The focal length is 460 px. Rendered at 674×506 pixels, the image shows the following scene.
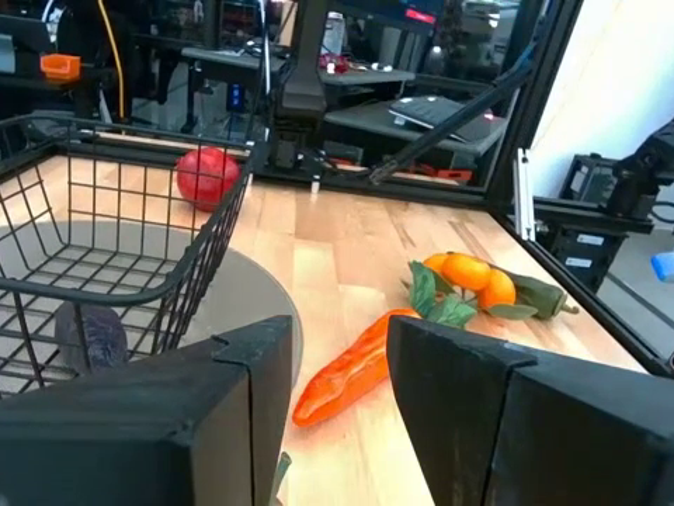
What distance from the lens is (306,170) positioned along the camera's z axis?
2.463ft

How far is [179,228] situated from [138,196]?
0.114 m

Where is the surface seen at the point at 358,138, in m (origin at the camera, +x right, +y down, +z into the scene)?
(0.046, -0.252, 1.011)

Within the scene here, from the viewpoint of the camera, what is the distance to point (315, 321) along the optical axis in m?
0.436

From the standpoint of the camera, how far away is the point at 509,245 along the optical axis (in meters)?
0.688

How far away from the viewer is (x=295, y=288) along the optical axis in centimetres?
47.7

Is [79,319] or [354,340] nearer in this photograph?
[79,319]

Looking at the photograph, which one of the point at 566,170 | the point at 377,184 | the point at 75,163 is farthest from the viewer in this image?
the point at 566,170

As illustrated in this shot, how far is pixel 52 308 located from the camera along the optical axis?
1.309 ft

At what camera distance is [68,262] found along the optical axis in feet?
1.498

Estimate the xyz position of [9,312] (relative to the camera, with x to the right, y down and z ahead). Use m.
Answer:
(-0.286, 0.052, 0.372)

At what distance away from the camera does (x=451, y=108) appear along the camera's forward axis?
3.579 feet

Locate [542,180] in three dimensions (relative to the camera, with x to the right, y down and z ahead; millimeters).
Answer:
(1399, -494, 3221)

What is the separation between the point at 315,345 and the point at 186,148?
0.510 m

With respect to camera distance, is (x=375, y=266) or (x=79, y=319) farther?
(x=375, y=266)

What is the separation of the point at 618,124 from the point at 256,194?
3.144 meters

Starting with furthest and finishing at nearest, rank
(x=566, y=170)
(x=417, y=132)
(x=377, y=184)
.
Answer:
(x=566, y=170)
(x=417, y=132)
(x=377, y=184)

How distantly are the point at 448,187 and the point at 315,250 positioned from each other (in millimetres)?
358

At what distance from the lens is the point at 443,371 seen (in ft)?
0.266

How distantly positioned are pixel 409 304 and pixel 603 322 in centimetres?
22.4

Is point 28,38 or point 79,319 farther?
point 28,38

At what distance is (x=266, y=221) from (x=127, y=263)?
19.8 cm

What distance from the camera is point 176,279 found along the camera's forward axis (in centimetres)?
21.6
